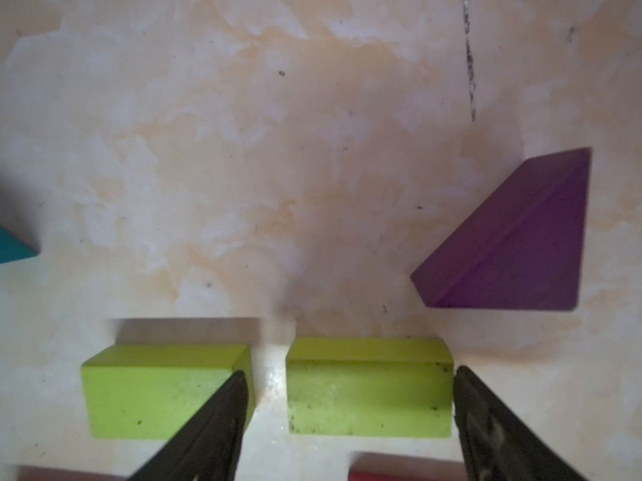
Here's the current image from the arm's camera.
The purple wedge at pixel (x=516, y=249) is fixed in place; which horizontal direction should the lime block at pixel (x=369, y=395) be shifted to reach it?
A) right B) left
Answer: A) right
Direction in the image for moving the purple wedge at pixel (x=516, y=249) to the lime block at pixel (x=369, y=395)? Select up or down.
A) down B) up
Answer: A) down
